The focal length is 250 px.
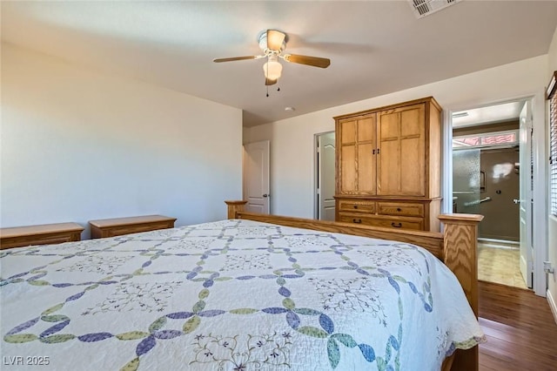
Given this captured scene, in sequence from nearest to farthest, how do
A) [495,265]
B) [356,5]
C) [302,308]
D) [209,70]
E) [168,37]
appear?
[302,308] < [356,5] < [168,37] < [209,70] < [495,265]

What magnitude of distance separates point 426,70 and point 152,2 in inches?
107

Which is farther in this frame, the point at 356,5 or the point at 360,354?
the point at 356,5

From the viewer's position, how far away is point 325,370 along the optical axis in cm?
55

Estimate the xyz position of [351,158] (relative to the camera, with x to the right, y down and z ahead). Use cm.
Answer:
(96, -36, 329)

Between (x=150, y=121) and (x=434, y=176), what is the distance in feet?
11.5

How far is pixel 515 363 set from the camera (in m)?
1.58

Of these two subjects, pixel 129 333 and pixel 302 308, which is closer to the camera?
pixel 129 333

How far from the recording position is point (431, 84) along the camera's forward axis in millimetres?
3109

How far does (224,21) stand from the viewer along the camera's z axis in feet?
6.28

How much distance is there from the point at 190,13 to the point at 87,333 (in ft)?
6.71

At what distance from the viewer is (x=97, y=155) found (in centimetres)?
279

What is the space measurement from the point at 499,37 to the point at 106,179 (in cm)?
412

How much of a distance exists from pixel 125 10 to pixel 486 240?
6.76m

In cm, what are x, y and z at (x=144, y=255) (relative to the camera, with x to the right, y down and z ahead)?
(-67, 35, 125)

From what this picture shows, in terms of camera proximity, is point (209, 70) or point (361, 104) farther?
point (361, 104)

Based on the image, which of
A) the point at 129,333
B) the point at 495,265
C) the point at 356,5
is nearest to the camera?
the point at 129,333

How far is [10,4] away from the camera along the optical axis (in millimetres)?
1777

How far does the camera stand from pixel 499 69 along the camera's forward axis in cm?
266

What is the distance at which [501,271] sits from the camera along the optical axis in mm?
3258

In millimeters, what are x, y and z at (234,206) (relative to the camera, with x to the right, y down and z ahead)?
(-464, 225, 2623)

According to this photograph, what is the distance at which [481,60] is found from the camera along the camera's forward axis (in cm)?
253

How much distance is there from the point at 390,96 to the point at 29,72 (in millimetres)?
4091
